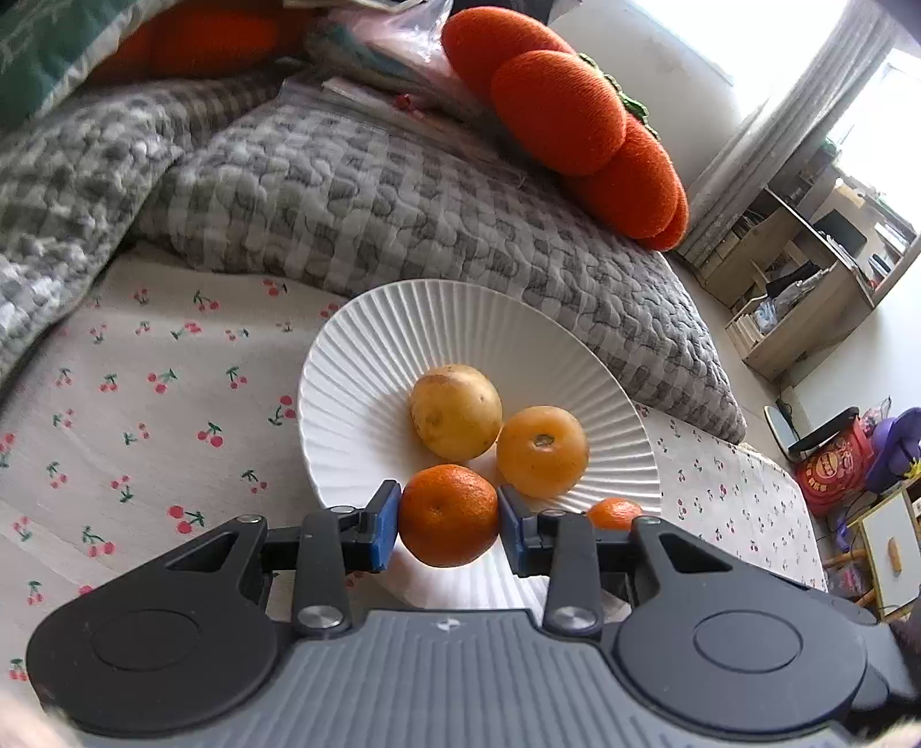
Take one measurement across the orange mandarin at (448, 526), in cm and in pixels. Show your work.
Real size ≈ 3.5 cm
Endpoints: (448, 464), (448, 568)
Size in the image = 568 - 464 = 104 px
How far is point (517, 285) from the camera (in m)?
0.295
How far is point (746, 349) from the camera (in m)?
1.636
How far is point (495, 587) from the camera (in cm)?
17.4
